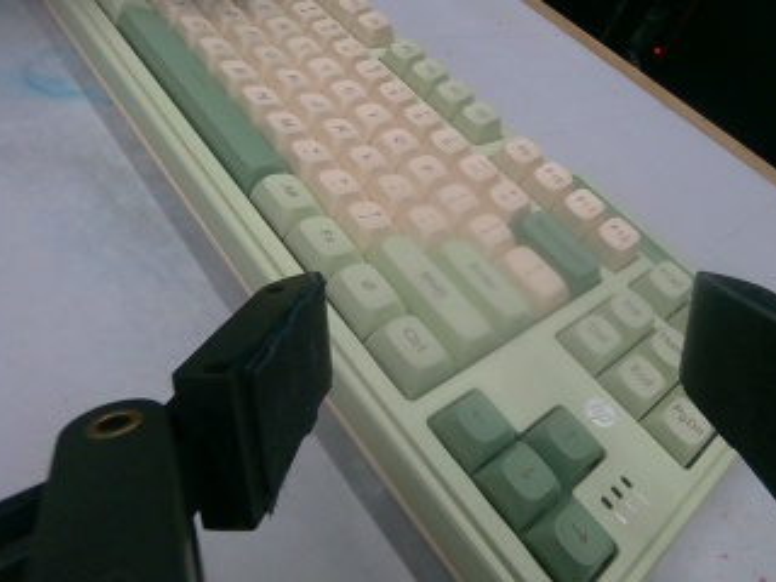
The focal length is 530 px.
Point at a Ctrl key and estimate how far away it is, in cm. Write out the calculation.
Pixel: (413, 357)
Endpoints: (387, 326), (434, 384)
Size in pixels = sqrt((434 - 387)**2 + (384 - 326)**2) = 75 px
Actual size ~ 2.2 cm
Distance from the camera = focal length * actual size / size in pixels = 530 * 2.2 / 75 = 15.5 cm
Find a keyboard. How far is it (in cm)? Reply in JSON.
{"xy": [350, 168], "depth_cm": 20.1}
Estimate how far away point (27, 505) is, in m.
0.057
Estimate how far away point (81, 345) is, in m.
0.149
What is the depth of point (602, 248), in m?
0.208
